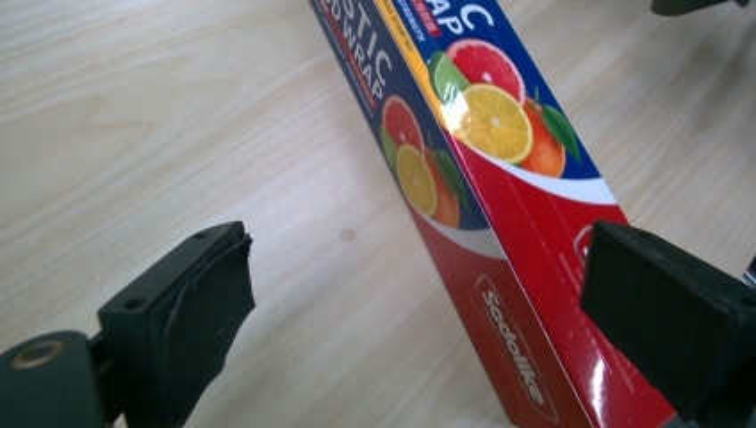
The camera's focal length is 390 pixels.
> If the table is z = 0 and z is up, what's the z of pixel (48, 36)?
0.0 centimetres
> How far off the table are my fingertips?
5.4 centimetres
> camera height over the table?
15.8 centimetres
